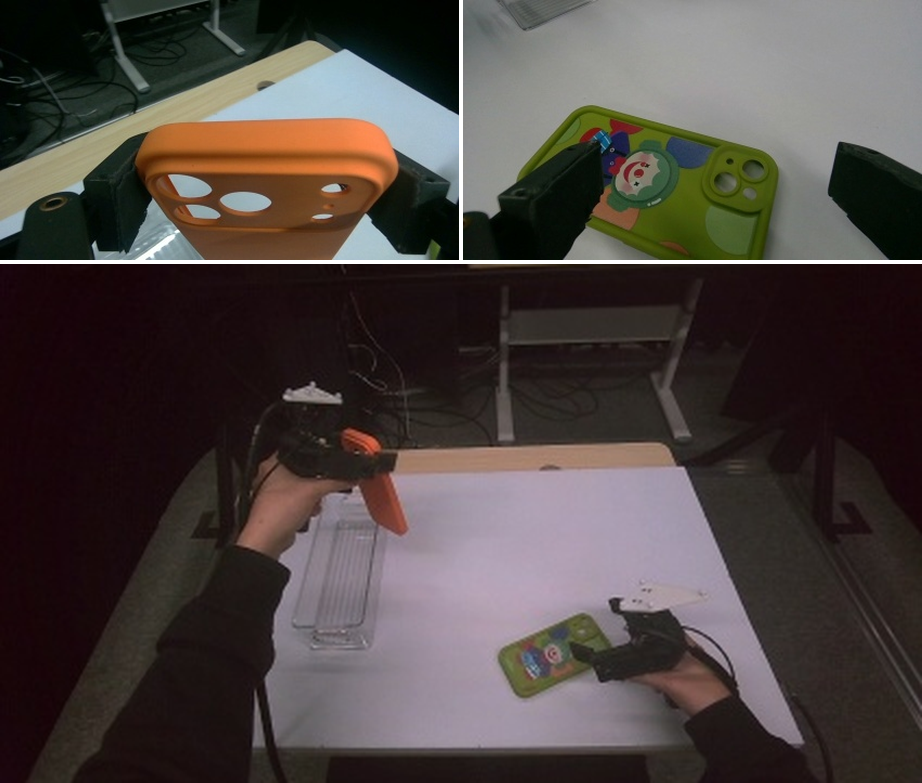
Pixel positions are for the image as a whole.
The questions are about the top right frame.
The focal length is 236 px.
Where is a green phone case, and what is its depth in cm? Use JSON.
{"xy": [679, 190], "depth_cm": 13.5}
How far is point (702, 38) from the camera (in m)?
0.244
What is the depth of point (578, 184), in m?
0.071
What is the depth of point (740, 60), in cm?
21.7
